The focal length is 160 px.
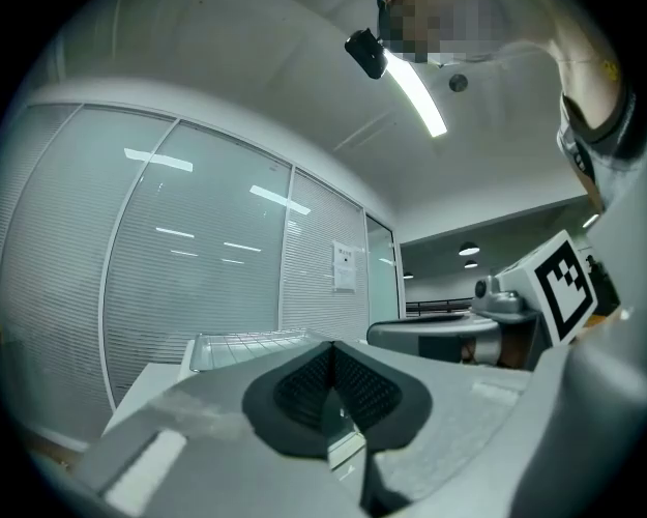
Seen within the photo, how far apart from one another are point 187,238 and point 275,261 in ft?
1.889

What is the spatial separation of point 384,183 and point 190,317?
3.188m

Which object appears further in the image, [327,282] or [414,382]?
[327,282]

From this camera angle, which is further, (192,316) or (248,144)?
(248,144)

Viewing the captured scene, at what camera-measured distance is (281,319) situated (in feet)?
3.302

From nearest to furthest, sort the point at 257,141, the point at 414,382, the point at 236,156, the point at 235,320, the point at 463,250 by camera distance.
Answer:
the point at 414,382 < the point at 235,320 < the point at 236,156 < the point at 257,141 < the point at 463,250

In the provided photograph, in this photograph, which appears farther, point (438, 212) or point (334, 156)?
point (438, 212)

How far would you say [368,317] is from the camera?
64.67 inches

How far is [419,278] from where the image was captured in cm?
388.7

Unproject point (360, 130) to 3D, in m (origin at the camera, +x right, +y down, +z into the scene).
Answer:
(0.485, -1.713, 1.696)

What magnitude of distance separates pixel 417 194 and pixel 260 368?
316.5 centimetres

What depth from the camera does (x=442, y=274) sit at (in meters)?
3.454

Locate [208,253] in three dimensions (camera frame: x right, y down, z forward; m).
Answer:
(-0.674, -0.035, 0.801)

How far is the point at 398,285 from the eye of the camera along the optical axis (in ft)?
7.573

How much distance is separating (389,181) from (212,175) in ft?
9.116

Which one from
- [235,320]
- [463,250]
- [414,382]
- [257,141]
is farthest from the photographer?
[463,250]

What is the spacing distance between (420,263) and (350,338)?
3582 mm

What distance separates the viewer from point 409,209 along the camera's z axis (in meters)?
2.515

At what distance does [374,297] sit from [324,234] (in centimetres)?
101.2

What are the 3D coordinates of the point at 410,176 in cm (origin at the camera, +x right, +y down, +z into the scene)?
(162.8, -155.9, 251.4)

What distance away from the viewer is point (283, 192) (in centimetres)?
122.2

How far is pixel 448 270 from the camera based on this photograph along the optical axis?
3.342 m

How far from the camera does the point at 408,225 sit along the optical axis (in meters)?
2.470
